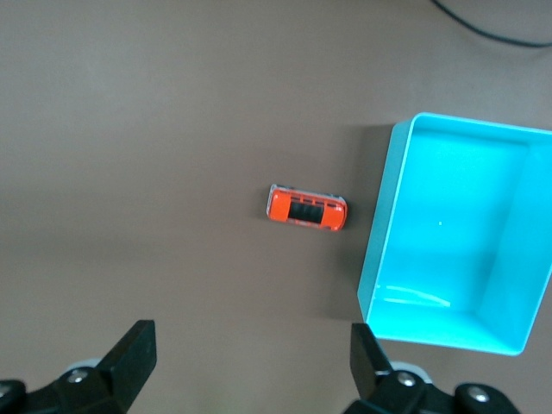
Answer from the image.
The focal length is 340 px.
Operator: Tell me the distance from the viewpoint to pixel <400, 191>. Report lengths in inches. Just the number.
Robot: 21.3
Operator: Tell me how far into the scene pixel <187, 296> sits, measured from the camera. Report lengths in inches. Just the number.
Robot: 23.1
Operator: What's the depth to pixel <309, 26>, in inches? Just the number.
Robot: 19.2
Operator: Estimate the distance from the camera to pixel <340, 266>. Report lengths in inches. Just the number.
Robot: 22.6
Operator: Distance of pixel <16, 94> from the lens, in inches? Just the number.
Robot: 20.2
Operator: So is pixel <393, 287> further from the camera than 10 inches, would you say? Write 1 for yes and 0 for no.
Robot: 1
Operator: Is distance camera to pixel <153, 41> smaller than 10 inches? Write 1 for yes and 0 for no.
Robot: 0
